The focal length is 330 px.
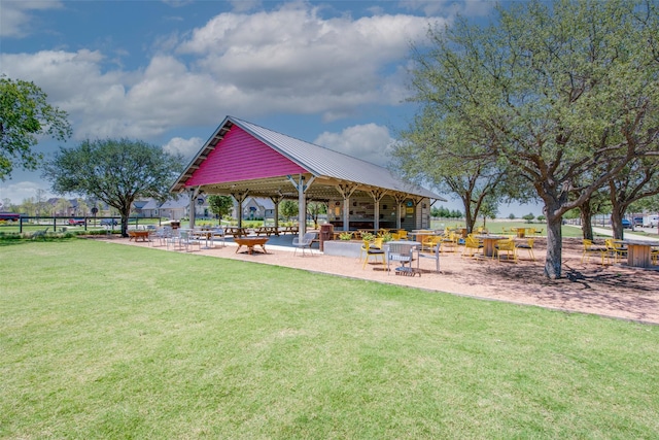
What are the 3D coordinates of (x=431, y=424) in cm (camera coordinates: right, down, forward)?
(84, 167, 267)

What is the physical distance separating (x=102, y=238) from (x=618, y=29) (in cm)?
2803

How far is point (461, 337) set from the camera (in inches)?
179

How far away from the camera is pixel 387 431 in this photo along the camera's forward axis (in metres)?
2.59

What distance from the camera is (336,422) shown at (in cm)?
269

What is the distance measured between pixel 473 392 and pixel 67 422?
356cm

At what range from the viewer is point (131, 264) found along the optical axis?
1083 centimetres

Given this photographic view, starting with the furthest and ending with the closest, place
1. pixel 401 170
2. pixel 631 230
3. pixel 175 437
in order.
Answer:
pixel 631 230, pixel 401 170, pixel 175 437

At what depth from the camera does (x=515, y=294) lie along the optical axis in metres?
7.23

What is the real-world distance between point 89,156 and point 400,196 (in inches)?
935

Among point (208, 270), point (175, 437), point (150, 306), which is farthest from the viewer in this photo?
point (208, 270)

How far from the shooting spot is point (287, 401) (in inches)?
117

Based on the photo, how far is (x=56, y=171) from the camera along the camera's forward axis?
24109mm

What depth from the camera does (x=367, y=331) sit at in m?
4.75

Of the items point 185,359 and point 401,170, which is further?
point 401,170

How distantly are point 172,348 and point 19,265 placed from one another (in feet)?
33.2

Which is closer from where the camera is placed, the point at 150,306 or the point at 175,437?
the point at 175,437

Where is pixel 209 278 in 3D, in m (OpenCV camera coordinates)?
(-3.13, 1.53, 8.50)

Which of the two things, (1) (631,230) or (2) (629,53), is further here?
(1) (631,230)

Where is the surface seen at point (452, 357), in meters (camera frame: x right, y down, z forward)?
(1.48, 1.64, 3.91)

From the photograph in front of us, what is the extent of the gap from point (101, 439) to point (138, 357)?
4.80 feet

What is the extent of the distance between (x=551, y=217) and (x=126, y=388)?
9936 mm

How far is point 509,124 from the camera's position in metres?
7.87
